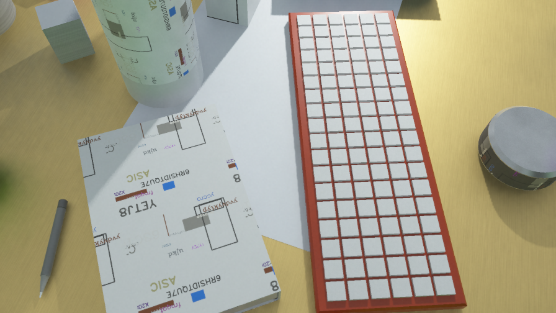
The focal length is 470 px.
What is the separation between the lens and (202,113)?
0.480 m

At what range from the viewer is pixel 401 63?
540mm

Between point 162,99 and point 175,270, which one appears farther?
point 162,99

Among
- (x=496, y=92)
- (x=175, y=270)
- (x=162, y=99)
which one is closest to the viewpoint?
(x=175, y=270)

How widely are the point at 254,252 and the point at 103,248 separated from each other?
13.0 centimetres

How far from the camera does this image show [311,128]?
489 mm

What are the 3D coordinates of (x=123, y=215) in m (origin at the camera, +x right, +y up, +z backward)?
(-0.139, -0.052, -0.423)

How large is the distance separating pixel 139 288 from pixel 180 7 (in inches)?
9.72

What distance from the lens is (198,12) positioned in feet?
1.946

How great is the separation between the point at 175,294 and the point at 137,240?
0.061 metres

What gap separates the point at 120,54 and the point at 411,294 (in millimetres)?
347

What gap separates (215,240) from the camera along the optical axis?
41.3cm

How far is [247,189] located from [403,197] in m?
0.153

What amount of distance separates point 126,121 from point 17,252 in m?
0.165

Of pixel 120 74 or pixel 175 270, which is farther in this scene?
pixel 120 74

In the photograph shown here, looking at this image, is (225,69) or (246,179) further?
(225,69)

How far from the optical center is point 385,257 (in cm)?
42.5

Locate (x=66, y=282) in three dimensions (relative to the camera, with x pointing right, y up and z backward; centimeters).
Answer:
(-18.8, -11.2, -42.1)

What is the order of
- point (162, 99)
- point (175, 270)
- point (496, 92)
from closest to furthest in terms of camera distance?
point (175, 270), point (162, 99), point (496, 92)

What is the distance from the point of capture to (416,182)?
460 millimetres

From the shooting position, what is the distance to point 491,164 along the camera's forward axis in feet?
1.560

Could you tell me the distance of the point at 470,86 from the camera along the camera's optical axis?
1.784 feet

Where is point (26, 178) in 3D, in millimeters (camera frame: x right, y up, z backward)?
(-251, -22, -472)
